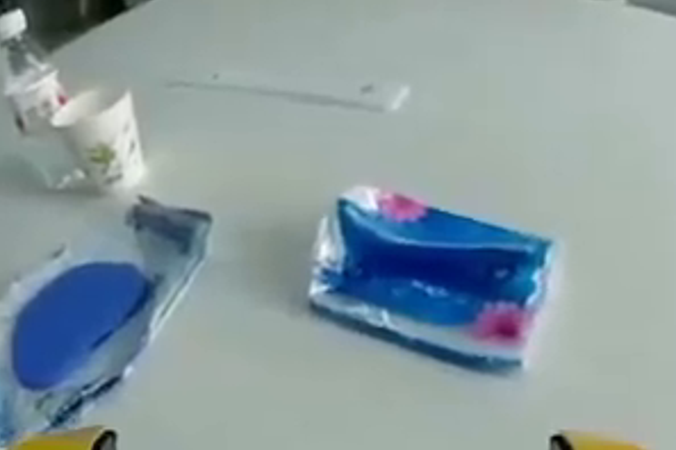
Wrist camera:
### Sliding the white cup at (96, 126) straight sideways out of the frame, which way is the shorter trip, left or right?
Left

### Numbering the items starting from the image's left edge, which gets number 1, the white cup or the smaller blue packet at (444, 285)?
The white cup

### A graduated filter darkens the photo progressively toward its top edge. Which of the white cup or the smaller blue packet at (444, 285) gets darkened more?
The white cup

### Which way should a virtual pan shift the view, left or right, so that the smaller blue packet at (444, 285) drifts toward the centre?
Right

